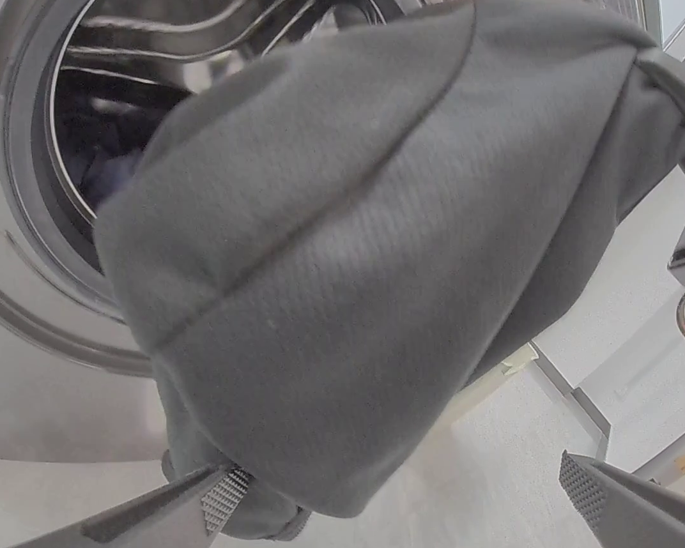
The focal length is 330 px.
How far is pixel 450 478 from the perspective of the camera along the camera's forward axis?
0.747 metres

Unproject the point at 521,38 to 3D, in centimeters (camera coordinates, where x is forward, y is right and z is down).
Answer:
(7.9, 5.1, -7.3)

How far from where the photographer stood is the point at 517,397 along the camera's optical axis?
1443 mm

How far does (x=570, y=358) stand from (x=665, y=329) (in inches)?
28.18

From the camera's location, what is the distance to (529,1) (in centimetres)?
8.0

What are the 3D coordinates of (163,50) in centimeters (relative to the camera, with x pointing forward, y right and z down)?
(35.4, -23.2, -27.7)

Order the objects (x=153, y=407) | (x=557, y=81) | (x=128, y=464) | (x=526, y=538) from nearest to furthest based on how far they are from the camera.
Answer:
(x=557, y=81) < (x=153, y=407) < (x=128, y=464) < (x=526, y=538)

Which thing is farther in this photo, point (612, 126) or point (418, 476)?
point (418, 476)

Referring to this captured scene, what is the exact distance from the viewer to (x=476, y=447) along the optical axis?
36.34 inches

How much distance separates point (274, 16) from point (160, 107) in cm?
18.6

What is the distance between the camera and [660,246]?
5.332 feet

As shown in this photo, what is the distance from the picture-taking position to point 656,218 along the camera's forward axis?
1654 mm

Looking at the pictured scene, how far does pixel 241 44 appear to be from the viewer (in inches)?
15.07

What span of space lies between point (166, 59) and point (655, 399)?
2701mm

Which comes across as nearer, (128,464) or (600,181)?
(600,181)

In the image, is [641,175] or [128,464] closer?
[641,175]

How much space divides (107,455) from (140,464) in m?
0.056

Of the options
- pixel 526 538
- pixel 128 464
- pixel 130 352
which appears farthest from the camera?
pixel 526 538

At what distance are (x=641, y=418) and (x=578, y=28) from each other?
244.2 centimetres

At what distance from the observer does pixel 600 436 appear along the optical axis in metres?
1.742

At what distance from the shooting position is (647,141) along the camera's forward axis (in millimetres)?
78

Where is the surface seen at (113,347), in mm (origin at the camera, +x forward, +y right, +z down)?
(270, -208, 62)

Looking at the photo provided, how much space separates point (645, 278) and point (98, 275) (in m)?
2.642
